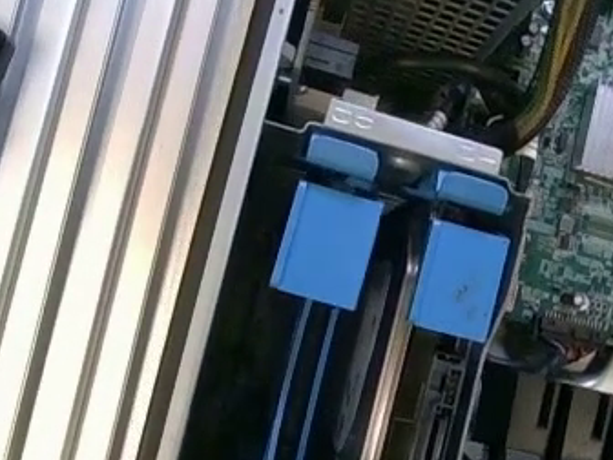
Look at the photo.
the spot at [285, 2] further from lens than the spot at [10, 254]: No.
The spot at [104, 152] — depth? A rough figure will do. 326 millimetres.
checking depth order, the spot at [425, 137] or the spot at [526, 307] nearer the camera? The spot at [425, 137].
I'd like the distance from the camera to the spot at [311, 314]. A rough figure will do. 194 millimetres.
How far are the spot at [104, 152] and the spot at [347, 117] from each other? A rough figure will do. 183 millimetres.
